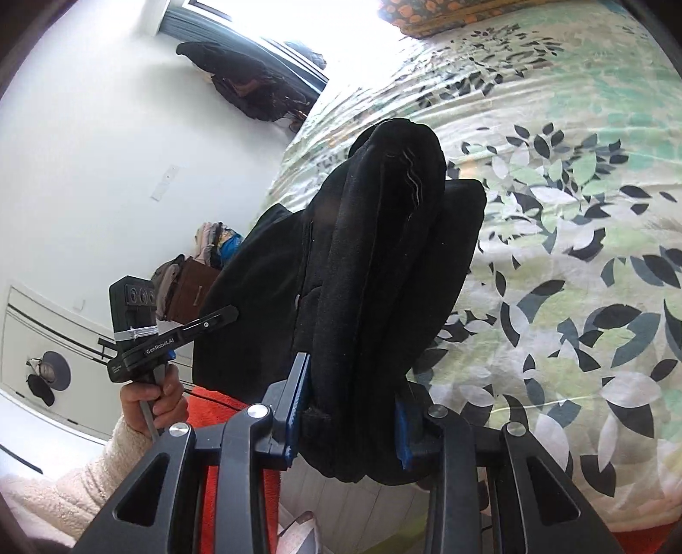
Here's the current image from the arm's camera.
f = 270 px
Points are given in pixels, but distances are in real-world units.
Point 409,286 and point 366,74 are 111.9 centimeters apart.
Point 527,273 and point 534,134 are 21.2 centimeters apart.
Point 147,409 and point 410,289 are 31.2 centimeters apart.
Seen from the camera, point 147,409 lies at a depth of 21.7 centimeters.
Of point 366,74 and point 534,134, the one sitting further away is point 366,74.
